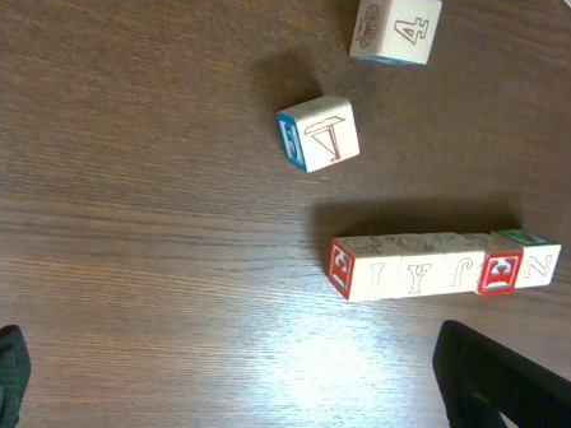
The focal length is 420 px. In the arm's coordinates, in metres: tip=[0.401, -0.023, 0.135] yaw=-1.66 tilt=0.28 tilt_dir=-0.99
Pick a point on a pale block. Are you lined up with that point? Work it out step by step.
Pale block: pixel (399, 14)
Going straight down, the gripper lands at: (175, 188)
Offset right in the picture ≈ 0.106 m
Offset up in the picture ≈ 0.090 m
Picture right, in the arm's axes = (cos(yaw), sin(yaw)) = (cos(-1.66), sin(-1.66)) = (-0.089, -0.996)
Picture up, in the arm's axes = (-sin(yaw), cos(yaw)) = (0.996, -0.089)
Move = offset right × picture right + offset up × picture up = 0.106 × (-0.089, -0.996) + 0.090 × (0.996, -0.089) = (0.080, -0.114) m
Goal = tip + move = (0.401, -0.023) + (0.080, -0.114) = (0.481, -0.137) m
Distance to move = √(0.080² + (-0.114)²) = 0.139 m
Lined up (within 0.02 m)? 0.139 ≥ 0.02, so no
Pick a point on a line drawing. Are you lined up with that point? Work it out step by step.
Line drawing: pixel (323, 128)
Going straight down, the gripper lands at: (175, 188)
Offset right in the picture ≈ 0.071 m
Offset up in the picture ≈ 0.035 m
Picture right, in the arm's axes = (cos(yaw), sin(yaw)) = (cos(-1.66), sin(-1.66)) = (-0.089, -0.996)
Picture up, in the arm's axes = (-sin(yaw), cos(yaw)) = (0.996, -0.089)
Move = offset right × picture right + offset up × picture up = 0.071 × (-0.089, -0.996) + 0.035 × (0.996, -0.089) = (0.029, -0.074) m
Goal = tip + move = (0.401, -0.023) + (0.029, -0.074) = (0.430, -0.097) m
Distance to move = √(0.029² + (-0.074)²) = 0.079 m
Lined up (within 0.02 m)? 0.079 ≥ 0.02, so no
